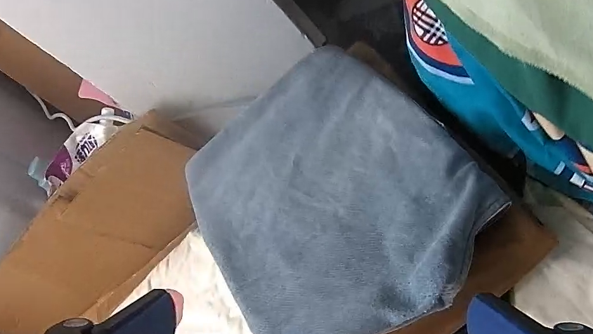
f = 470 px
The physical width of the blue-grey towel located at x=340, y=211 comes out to 0.254 meters.
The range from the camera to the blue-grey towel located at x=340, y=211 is 0.437 meters.
